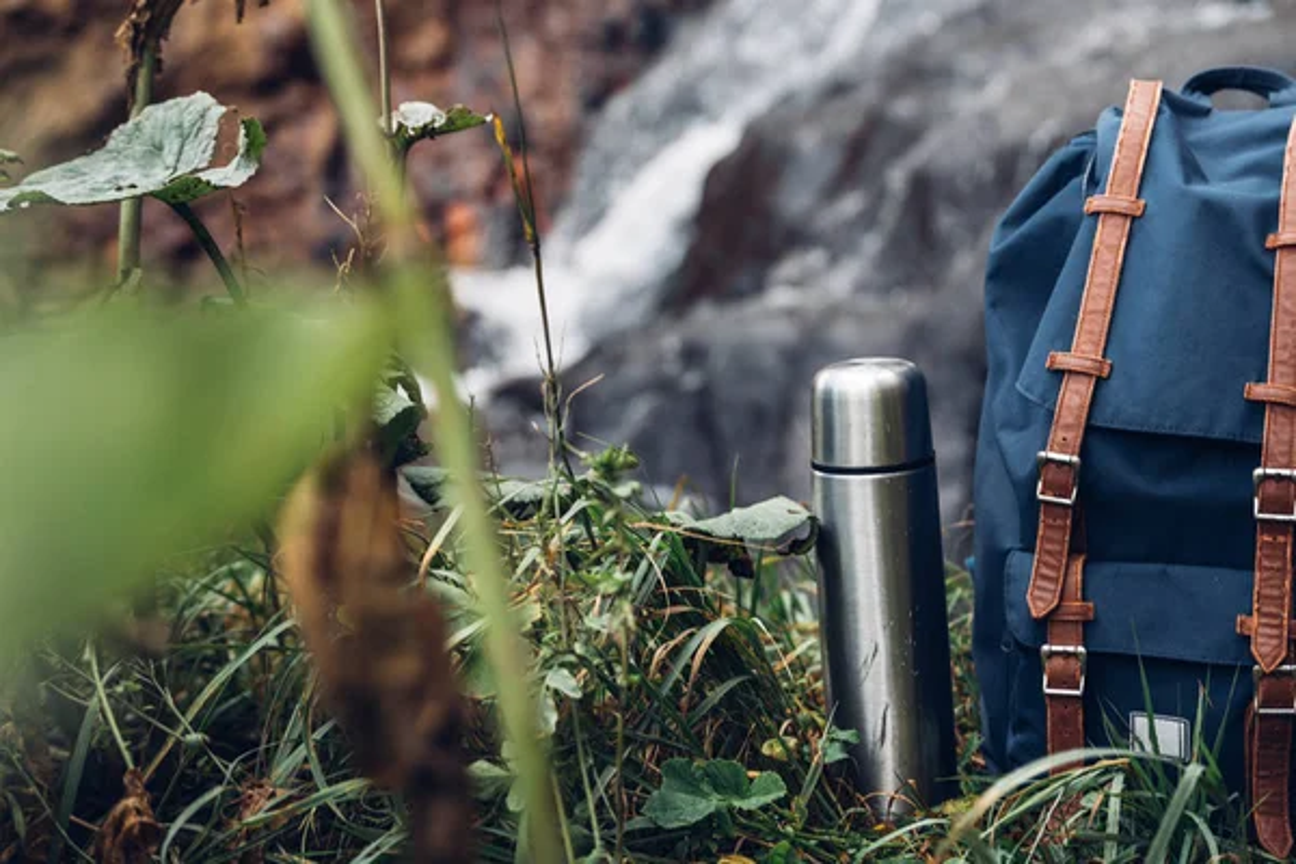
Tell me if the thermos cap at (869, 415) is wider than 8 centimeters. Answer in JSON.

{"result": false}

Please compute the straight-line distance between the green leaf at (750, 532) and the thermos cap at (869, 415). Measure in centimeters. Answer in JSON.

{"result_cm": 9.3}

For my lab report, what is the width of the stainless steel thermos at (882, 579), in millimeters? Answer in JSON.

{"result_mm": 68}

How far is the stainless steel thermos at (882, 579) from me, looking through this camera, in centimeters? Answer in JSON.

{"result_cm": 111.2}

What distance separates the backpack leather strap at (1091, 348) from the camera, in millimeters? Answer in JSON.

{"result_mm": 1102}

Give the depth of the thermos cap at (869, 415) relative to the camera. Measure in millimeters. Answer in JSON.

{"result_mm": 1101}

